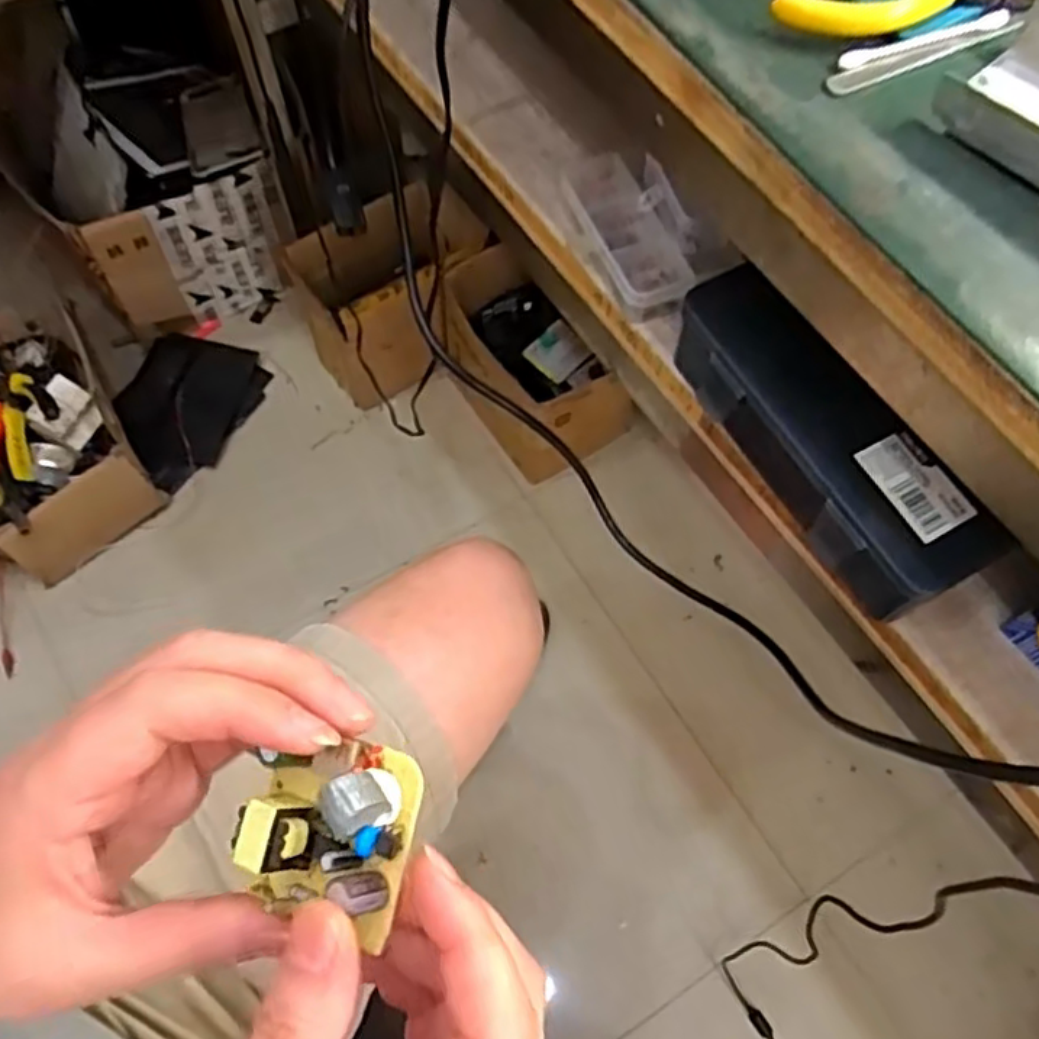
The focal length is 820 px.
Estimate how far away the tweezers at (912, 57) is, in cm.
30.5
